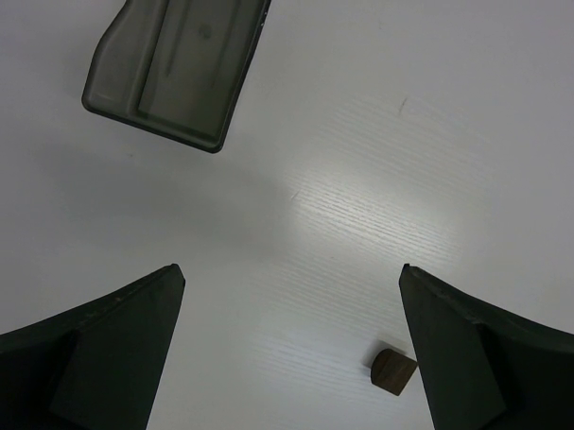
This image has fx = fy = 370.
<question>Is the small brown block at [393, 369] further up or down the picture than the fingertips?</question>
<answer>In the picture, the small brown block at [393, 369] appears further down.</answer>
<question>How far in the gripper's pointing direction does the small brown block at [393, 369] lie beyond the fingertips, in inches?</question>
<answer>In the pointing direction, the distance still to close between the jaws and the small brown block at [393, 369] is 1.2 in.</answer>
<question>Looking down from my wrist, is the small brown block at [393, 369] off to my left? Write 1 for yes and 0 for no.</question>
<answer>0</answer>
